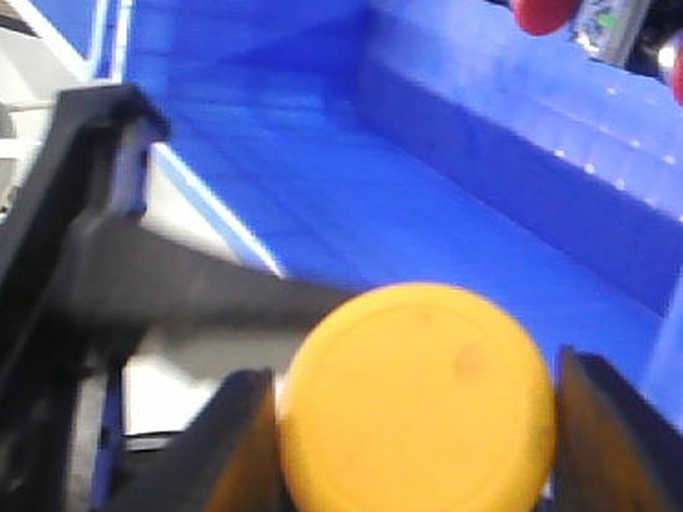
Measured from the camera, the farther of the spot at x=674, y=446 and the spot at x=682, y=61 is the spot at x=682, y=61.
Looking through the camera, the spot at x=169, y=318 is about 178mm away.
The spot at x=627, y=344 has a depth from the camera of 379mm.
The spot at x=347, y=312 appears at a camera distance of 116mm.
